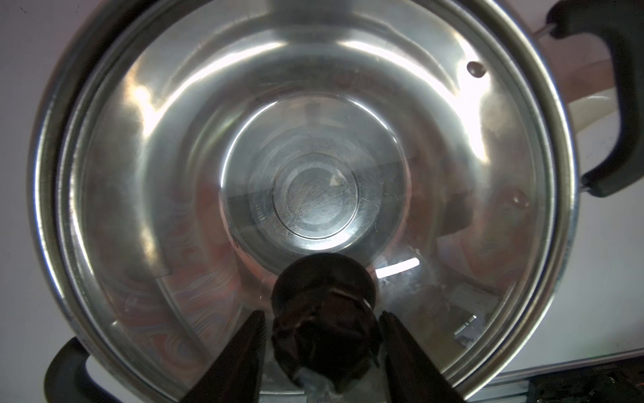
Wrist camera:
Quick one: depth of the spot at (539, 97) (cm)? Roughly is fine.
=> 10
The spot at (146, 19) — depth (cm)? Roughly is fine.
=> 9
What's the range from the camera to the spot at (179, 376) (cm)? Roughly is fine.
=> 15
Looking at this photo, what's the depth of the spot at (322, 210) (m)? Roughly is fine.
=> 0.23
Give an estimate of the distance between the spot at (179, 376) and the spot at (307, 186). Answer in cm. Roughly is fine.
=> 16
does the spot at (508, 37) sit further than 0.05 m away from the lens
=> Yes.
